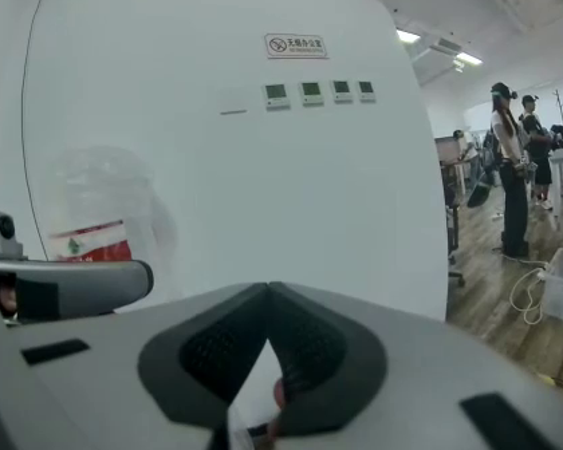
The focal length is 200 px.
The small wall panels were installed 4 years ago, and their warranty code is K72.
How much deeper does pixel (417, 253) sit in the image than pixel (296, 233)? In centimeters, please.
20.1 cm
What distance is pixel (334, 141) from the camera at? In centimeters, please.
67.1 cm
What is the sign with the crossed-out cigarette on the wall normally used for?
It tells people that smoking is not allowed in the area.
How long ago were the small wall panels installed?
4 years ago
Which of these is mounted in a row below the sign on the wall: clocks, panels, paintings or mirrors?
Panels
Of pixel (101, 102) and pixel (440, 218), which one is farther from the camera?
pixel (440, 218)
What distance is the point at pixel (101, 225) from the camera at? In centimeters, please.
30.9 cm
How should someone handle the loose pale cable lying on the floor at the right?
Coil it up neatly without sharp bends and move it out of the walkway so nobody trips.
